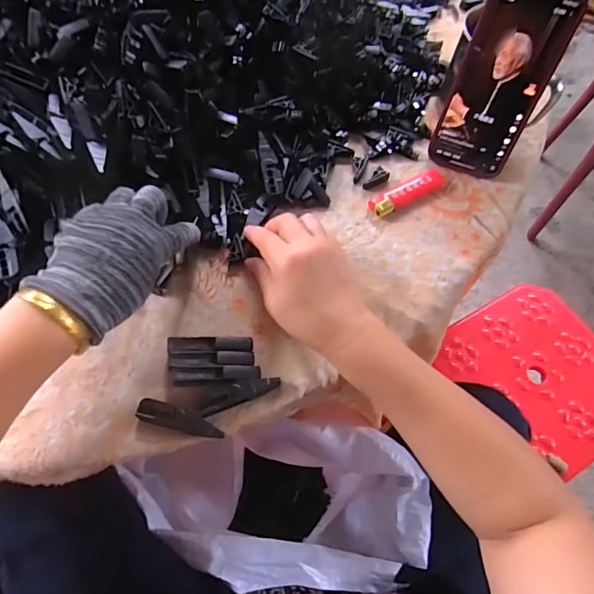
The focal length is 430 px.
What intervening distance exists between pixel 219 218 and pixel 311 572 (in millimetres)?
377

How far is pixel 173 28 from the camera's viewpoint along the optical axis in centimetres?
38.4

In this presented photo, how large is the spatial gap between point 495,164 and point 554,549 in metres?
0.329

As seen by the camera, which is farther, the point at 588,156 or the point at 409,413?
the point at 588,156

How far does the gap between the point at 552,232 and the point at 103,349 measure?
122.9 cm

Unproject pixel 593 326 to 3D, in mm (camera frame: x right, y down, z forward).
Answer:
(763, 76, 1104)

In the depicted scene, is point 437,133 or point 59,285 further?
point 437,133

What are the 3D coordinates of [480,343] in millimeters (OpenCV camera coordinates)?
(292, 74, 684)

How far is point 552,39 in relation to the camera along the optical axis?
0.355 meters

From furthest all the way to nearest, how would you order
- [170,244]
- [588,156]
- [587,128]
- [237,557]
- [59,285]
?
[587,128]
[588,156]
[237,557]
[170,244]
[59,285]

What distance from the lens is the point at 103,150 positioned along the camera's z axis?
1.189 ft

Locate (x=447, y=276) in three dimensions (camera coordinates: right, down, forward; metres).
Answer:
(0.136, -0.018, 0.388)

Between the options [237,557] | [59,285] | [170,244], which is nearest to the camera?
[59,285]

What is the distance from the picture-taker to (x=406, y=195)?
1.360 feet

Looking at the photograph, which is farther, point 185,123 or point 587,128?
point 587,128

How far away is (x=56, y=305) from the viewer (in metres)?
0.277

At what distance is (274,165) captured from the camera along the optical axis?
40.3 centimetres

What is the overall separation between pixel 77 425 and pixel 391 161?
37.3 cm

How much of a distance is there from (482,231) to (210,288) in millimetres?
259

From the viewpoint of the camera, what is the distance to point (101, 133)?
36.8 centimetres

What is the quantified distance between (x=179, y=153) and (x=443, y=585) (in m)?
0.496

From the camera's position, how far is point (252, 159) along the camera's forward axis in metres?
0.409

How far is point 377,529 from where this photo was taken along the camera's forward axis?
50.6cm
